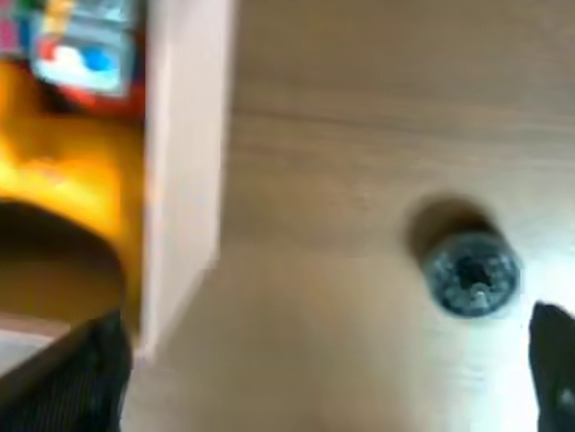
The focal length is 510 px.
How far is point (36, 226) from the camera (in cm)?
30.2
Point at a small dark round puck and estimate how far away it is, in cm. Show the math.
Pixel: (471, 265)
Endpoints: (432, 293), (511, 253)
Size in pixels = √((511 − 432)² + (293 − 253)²) = 89 px
Physical size ≈ 4.7 cm
Distance = focal length × physical size / size in pixels = 510 × 4.7 / 89 = 26.9 cm
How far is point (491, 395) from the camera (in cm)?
31.5
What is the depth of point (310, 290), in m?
0.31
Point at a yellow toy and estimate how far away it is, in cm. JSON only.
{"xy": [2, 151], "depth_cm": 23.4}
